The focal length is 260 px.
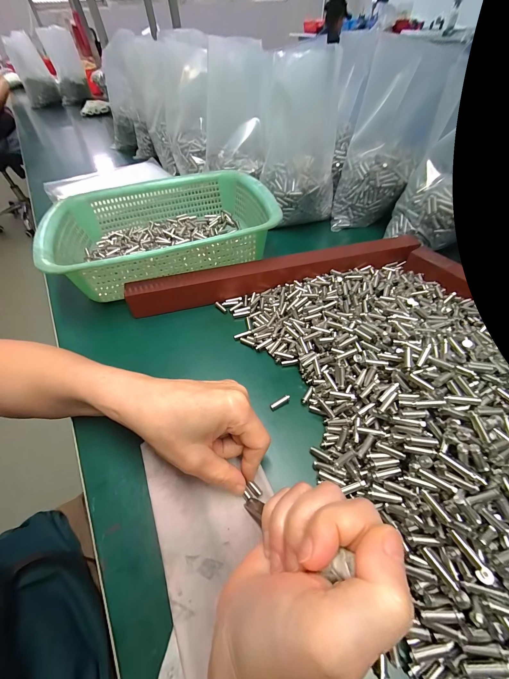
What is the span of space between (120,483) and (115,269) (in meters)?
0.224

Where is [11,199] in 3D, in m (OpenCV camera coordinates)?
(-1.904, -1.100, 2.011)

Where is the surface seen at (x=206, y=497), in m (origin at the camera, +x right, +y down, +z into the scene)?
(-0.037, 0.122, 0.198)

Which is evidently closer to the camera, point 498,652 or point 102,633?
point 498,652

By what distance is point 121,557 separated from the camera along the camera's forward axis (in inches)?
7.08

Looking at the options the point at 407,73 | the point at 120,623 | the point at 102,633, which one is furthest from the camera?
the point at 407,73

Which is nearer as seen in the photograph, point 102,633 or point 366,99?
point 102,633

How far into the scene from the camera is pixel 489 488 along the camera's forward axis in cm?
15.9

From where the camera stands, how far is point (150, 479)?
0.207 metres

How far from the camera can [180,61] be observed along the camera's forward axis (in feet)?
1.810

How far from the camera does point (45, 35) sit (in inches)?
47.42

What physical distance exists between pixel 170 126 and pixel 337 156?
37.7 cm

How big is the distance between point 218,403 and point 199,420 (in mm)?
17

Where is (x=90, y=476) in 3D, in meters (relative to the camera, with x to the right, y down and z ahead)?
(-0.135, 0.113, 0.211)

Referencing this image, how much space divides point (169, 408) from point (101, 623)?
0.879 ft

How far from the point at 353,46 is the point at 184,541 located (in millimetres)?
654

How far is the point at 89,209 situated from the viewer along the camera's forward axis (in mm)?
411

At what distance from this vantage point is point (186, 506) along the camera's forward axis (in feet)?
0.645

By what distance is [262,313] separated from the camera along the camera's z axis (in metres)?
0.325

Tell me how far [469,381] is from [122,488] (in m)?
0.283

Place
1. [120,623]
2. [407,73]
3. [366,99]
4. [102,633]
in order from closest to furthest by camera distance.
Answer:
[120,623]
[102,633]
[407,73]
[366,99]

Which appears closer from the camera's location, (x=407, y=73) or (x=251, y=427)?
(x=251, y=427)

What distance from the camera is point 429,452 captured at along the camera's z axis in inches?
6.98
